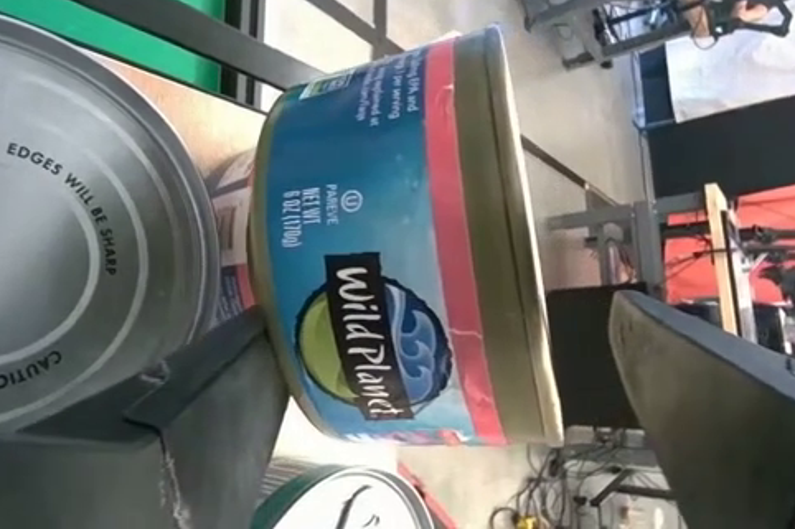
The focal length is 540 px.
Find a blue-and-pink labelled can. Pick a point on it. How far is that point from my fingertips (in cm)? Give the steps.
Where the fingertips would meet: pixel (469, 320), depth ≈ 10.9 cm
Blue-and-pink labelled can: pixel (385, 233), depth ≈ 8.4 cm
Forward = object depth − fingertip depth = 8.4 − 10.9 = -2.5 cm
Right of the fingertips ≈ -1.5 cm
Down from the fingertips ≈ -1.8 cm
Distance = √(forward² + right² + down²) = √((-2.5)² + (-1.5)² + (-1.8)²) = 3.4 cm
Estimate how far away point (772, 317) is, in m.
2.598
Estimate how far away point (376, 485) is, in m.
0.159
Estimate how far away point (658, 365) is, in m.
0.089
